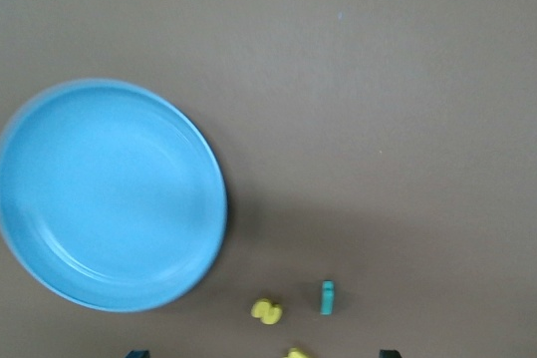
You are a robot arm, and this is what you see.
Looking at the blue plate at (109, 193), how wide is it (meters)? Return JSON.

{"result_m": 0.202}

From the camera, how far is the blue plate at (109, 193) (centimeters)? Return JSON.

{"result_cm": 34.5}

